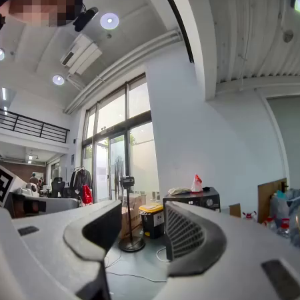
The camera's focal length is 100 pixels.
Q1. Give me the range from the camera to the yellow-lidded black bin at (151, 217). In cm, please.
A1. 143.6 centimetres

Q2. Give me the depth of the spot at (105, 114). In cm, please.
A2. 355.8 centimetres

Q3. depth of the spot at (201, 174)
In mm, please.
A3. 1589 millimetres

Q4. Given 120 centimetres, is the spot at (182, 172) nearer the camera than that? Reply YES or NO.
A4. NO

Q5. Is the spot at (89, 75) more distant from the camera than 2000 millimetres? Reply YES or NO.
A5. YES

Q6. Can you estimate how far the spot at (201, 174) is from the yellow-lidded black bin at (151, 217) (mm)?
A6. 1093 millimetres

